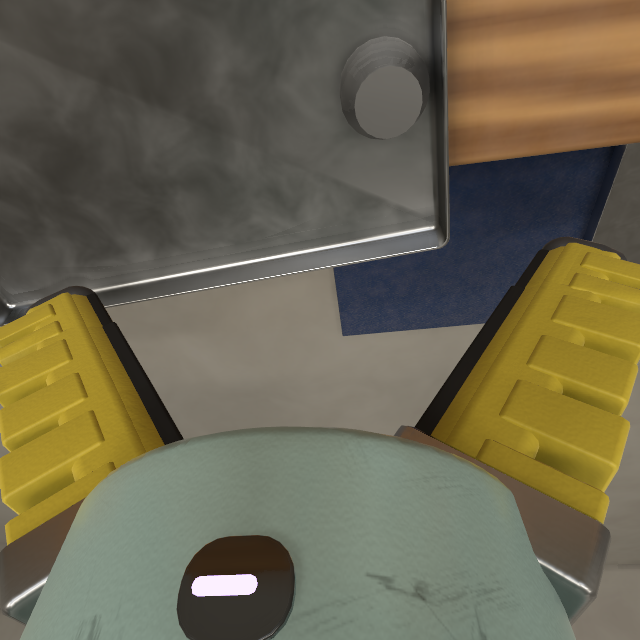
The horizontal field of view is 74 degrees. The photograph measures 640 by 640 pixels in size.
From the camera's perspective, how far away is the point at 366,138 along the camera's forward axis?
1.223 ft

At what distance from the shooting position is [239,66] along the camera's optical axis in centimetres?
33.4

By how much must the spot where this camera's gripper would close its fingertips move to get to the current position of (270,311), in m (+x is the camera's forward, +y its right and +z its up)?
(1.458, -0.184, 0.028)

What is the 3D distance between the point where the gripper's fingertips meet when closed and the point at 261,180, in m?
0.31

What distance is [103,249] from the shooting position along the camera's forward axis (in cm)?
45.4

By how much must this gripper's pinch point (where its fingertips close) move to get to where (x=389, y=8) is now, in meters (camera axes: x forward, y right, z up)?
(0.190, 0.052, 0.225)

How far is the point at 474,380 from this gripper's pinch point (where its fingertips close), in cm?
5.6

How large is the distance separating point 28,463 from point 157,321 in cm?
164.9

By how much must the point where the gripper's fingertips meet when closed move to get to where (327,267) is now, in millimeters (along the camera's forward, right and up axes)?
(313, 9, 50)

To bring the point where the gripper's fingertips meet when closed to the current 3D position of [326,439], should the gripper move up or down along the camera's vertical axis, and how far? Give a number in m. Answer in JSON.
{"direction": "down", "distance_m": 0.016}

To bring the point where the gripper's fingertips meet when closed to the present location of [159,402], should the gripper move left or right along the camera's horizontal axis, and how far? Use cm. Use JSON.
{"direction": "left", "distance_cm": 2.8}

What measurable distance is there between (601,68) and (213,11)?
30.7 centimetres

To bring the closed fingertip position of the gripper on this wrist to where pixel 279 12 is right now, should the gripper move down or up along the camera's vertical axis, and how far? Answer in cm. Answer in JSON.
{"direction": "up", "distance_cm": 22.3}

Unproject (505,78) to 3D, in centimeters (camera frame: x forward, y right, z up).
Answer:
(34.3, 15.1, 19.7)

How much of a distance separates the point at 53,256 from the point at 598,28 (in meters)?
0.54

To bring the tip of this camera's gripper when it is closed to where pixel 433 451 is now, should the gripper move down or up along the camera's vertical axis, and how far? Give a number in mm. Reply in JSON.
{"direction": "down", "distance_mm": 18}

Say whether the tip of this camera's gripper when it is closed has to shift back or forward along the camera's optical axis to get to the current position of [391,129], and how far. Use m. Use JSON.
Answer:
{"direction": "forward", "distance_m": 0.206}

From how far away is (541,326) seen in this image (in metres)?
0.08

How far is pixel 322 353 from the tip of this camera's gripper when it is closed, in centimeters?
162.5

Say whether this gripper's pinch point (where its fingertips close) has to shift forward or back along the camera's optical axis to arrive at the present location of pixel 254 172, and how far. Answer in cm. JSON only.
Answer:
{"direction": "forward", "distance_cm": 27.6}
